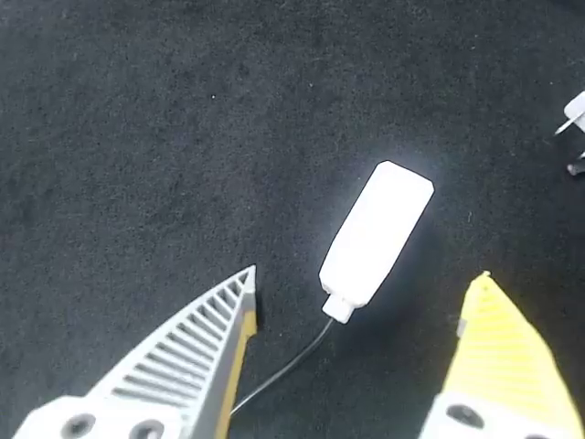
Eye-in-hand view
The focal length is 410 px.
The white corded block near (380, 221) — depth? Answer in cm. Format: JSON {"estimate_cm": 13.5}
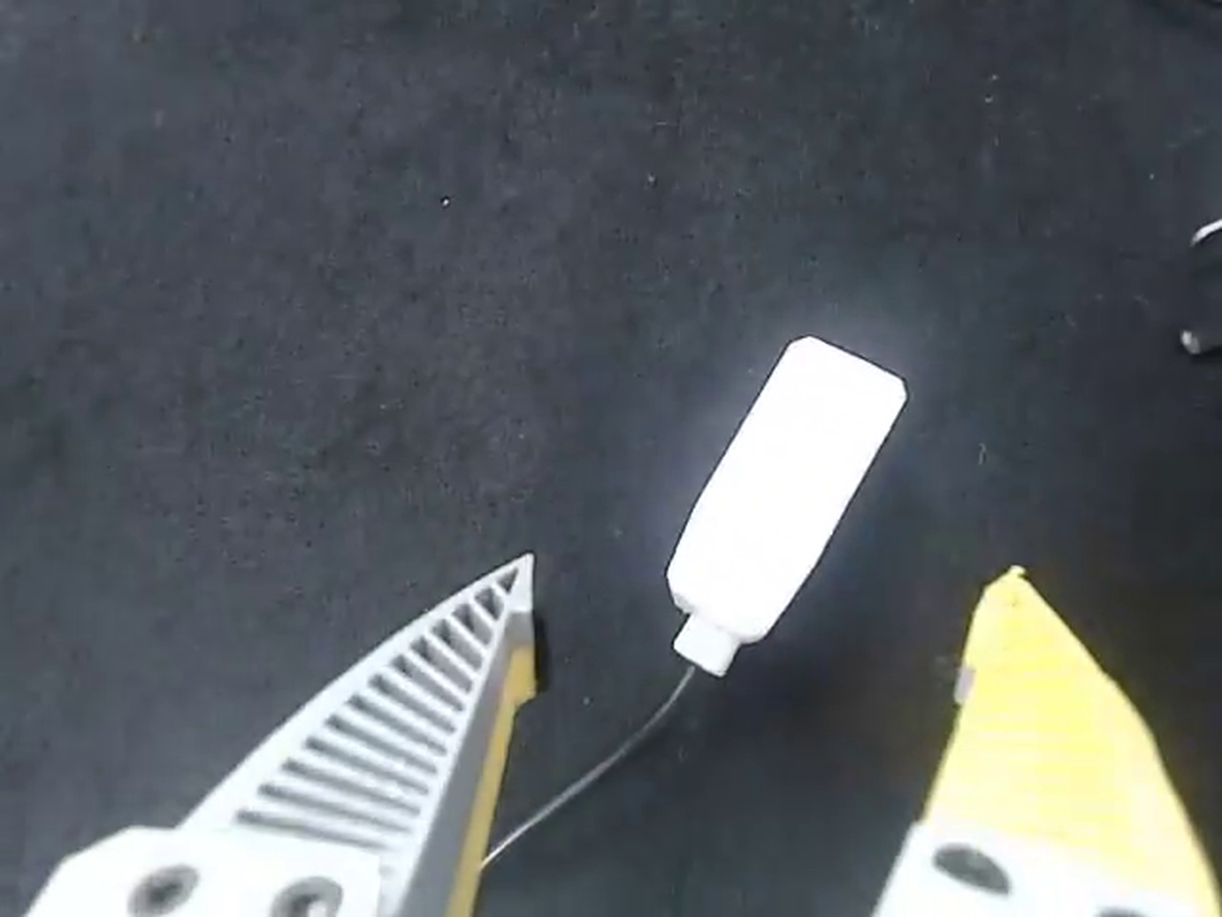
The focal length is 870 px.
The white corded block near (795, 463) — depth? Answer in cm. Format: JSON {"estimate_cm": 13.5}
